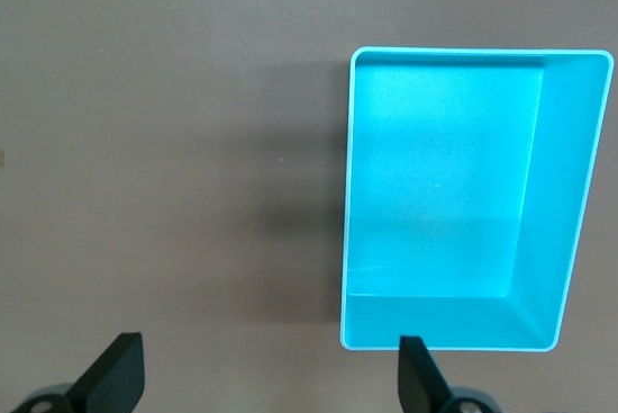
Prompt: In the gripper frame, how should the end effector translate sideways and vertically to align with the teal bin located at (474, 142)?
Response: 21.8 centimetres to the right and 7.3 centimetres up

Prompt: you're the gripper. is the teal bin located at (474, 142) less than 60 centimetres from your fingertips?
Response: Yes

